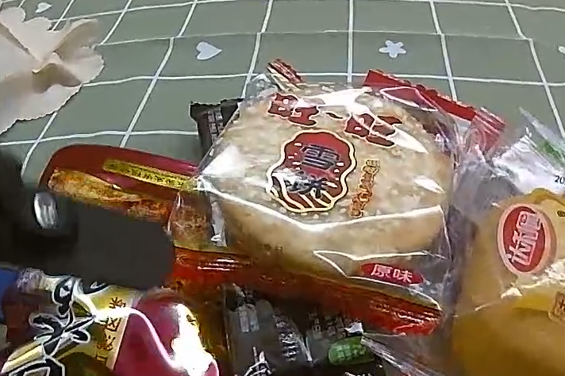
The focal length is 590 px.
Would the red foil pouch at <82, 367> be in the half of this photo touching the neighbouring image if the neighbour went on the left?
yes
If the robot clears objects from left to right in the image, which does it pick first, the red foil pouch at <82, 367> or the round rice cracker pack at <336, 185>?
the red foil pouch
If I put my fingers on the right side of the round rice cracker pack at <336, 185>, from the camera's view, are they between the round rice cracker pack at <336, 185> and the yellow bun pack at <542, 296>?
yes
Suppose you tipped the photo onto its side so its top edge faced right. Which of the red foil pouch at <82, 367> or the yellow bun pack at <542, 296> would sit nearer the left edge?
the red foil pouch
